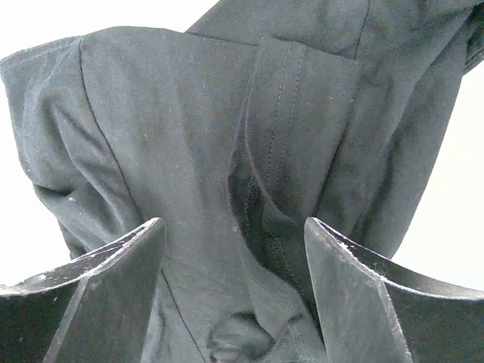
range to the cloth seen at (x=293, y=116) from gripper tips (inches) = 2.4
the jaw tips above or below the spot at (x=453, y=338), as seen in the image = above
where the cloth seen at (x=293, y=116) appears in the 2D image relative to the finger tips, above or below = above
